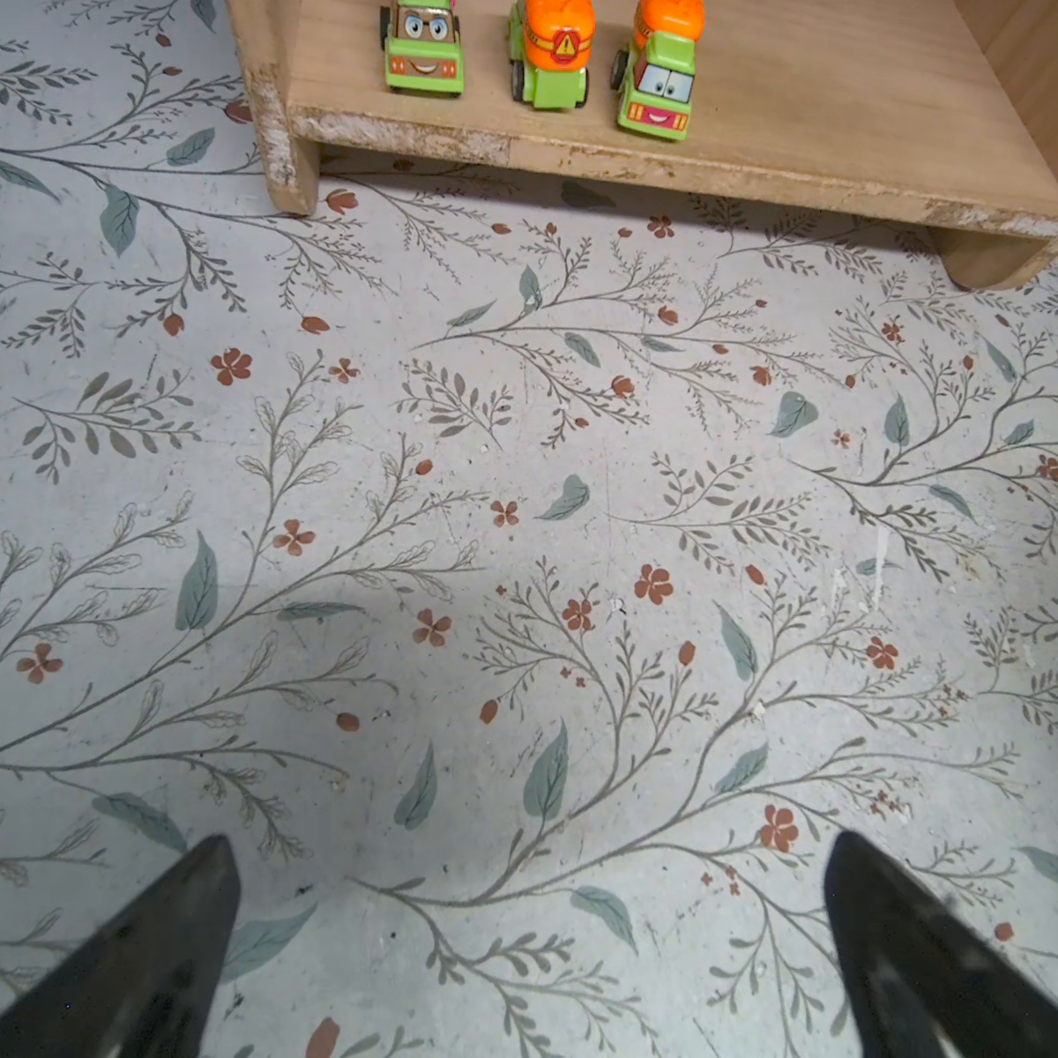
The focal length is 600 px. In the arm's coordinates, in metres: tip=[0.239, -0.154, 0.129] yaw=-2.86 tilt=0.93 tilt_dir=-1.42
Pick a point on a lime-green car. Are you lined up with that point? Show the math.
Lime-green car: pixel (650, 71)
Going straight down, the gripper lands at: (463, 856)
Offset right in the picture ≈ 0.054 m
Offset up in the picture ≈ 0.257 m
Picture right, in the arm's axes = (cos(yaw), sin(yaw)) = (cos(-2.86), sin(-2.86)) = (-0.961, -0.278)
Picture up, in the arm's axes = (-sin(yaw), cos(yaw)) = (0.278, -0.961)
Move = offset right × picture right + offset up × picture up = 0.054 × (-0.961, -0.278) + 0.257 × (0.278, -0.961) = (0.020, -0.262) m
New position = tip + move = (0.239, -0.154) + (0.020, -0.262) = (0.259, -0.416) m
Distance to move = √(0.020² + (-0.262)²) = 0.263 m
Lined up (within 0.02 m)? 0.263 ≥ 0.02, so no
